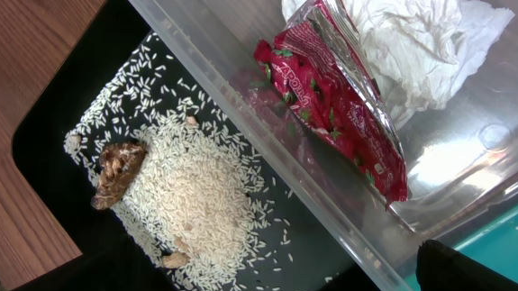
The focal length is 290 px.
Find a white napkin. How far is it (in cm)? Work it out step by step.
Position in the image: (429, 31)
Endpoints: (368, 58), (490, 6)
Apparent span = √((490 - 368)² + (58 - 6)²) = 133 px
Physical span ≈ 7.3 cm
Depth = focal length · physical span / apparent span = 290 · 7.3 / 133 = 15.9 cm
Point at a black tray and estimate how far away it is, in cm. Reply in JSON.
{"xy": [119, 29], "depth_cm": 22.7}
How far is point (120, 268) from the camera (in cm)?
8.5
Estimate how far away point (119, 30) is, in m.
0.227
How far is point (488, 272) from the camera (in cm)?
7.0
